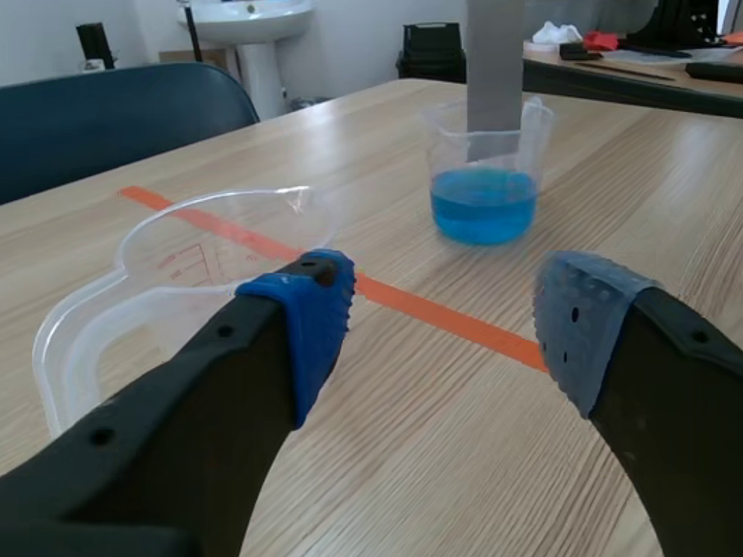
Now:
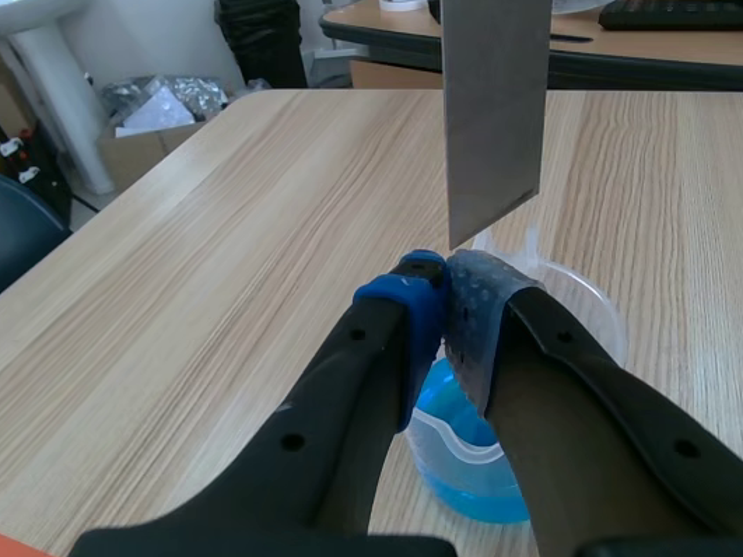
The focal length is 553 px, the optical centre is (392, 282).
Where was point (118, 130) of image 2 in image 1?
hidden
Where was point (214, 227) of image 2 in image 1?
[354, 131]
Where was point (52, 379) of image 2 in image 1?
[237, 170]
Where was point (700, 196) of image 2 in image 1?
[697, 164]
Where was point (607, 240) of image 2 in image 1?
[614, 171]
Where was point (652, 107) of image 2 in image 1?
[698, 122]
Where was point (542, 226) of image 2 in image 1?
[572, 160]
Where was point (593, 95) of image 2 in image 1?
[657, 111]
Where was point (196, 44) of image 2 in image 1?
[375, 81]
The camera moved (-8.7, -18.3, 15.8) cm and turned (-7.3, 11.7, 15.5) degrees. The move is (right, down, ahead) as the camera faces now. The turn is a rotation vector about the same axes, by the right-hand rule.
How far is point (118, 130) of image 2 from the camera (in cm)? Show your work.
In image 1: hidden, so can't triangulate
Depth: about 198.7 cm
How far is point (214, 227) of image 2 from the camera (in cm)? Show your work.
In image 1: (354, 131)
Lens distortion: small
Corrected for the turn = (354, 131) rotated by (7.3, -11.7, -15.5) degrees = (181, 77)
Shift in y = 77 - 227 = -150 px
Pixels from centre = 77 - 282 = -205 px
Depth = (focal length * move down - pixels from centre * move ahead) / shift = (553 * (-18.3) - (-205) * 15.8) / (-150) = (-10119.9 - (-3239)) / (-150) = -6880.9 / (-150) = 45.9 cm
